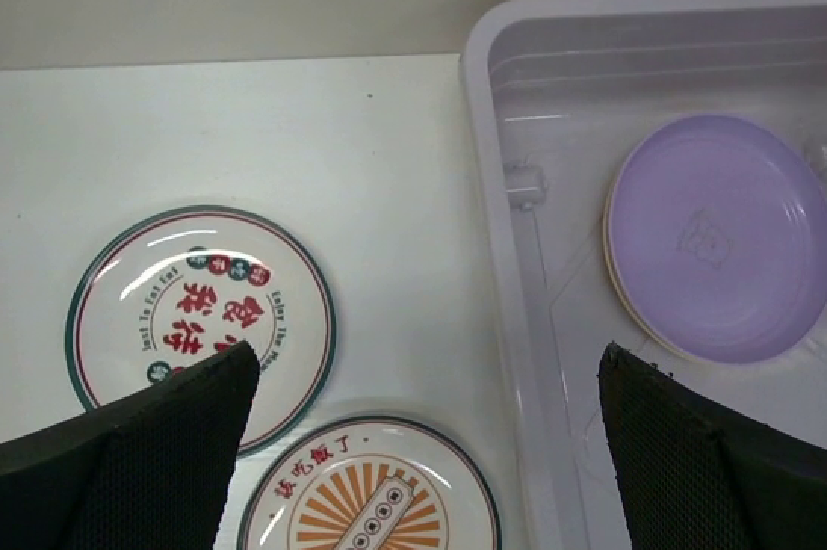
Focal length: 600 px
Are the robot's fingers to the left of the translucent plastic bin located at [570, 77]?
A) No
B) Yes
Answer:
B) Yes
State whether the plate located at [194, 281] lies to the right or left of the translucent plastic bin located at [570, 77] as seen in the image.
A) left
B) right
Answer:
A) left
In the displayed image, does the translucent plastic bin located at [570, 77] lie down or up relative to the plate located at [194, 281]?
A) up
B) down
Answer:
A) up
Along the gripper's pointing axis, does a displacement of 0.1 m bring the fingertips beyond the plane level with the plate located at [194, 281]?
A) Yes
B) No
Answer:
B) No
